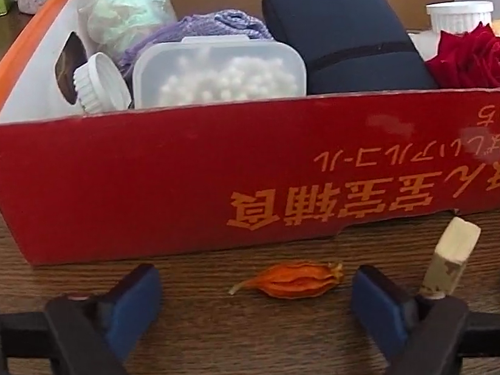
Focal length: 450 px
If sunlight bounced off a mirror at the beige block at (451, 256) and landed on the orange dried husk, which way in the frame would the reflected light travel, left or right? Left.
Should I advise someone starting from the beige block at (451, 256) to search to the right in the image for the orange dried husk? No.
